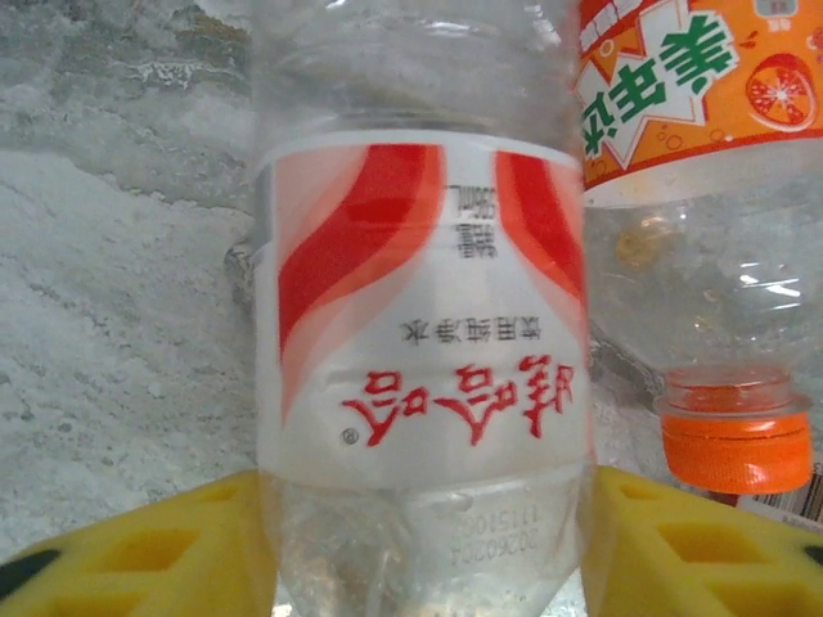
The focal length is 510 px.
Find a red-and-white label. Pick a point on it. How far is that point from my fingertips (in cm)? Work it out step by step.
Where the fingertips would meet: at (424, 499), depth ≈ 9.3 cm
Red-and-white label: at (421, 288), depth ≈ 6.8 cm
Ahead = object depth - fingertip depth = 6.8 - 9.3 = -2.5 cm
Right of the fingertips ≈ -0.1 cm
Down from the fingertips ≈ -3.8 cm
Straight-line distance = sqrt(ahead^2 + right^2 + down^2) = sqrt((-2.5)^2 + (-0.1)^2 + (-3.8)^2) = 4.5 cm
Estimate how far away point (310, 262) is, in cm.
7.0
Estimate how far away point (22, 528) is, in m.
0.11
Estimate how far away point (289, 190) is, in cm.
7.2
